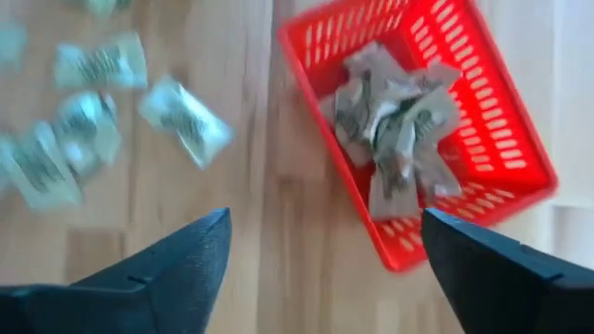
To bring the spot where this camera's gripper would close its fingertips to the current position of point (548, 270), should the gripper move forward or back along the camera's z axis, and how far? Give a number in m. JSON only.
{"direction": "back", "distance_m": 0.047}

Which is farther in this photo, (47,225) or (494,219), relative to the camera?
(47,225)

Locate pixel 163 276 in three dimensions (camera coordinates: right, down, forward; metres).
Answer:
(-0.029, 0.023, 0.064)

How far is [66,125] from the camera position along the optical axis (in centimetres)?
19.6

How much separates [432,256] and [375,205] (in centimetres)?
10.9

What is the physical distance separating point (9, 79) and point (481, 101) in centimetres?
31.3

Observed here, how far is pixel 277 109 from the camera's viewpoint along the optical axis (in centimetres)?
21.6

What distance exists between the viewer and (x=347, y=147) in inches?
8.02

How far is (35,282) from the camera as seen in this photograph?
0.199m

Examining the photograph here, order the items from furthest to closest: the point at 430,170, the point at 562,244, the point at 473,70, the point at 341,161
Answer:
1. the point at 562,244
2. the point at 430,170
3. the point at 473,70
4. the point at 341,161

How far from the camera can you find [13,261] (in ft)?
0.651

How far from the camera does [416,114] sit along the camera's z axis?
192 millimetres

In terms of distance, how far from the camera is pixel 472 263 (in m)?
0.079

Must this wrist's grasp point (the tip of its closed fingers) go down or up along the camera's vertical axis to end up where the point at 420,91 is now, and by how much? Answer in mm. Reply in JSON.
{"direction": "up", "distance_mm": 68}

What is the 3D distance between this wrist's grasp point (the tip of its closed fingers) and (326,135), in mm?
66

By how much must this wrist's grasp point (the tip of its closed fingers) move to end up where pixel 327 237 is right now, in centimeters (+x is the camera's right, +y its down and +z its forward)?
(0.8, 3.1, 10.6)

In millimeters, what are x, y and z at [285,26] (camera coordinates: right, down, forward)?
(-9, -77, 162)

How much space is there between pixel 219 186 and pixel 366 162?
104 millimetres

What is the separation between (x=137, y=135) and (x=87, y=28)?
3.29 inches

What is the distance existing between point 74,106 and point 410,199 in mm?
236

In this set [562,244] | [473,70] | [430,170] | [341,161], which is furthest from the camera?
[562,244]

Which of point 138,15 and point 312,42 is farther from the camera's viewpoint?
point 138,15

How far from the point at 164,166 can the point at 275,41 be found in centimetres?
12.0

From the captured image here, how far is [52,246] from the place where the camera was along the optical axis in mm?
201

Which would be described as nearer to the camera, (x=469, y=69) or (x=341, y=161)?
(x=341, y=161)

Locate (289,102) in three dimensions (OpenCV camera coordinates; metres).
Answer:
(-0.009, -0.048, 0.217)

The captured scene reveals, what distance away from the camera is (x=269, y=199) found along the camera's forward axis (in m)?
0.213
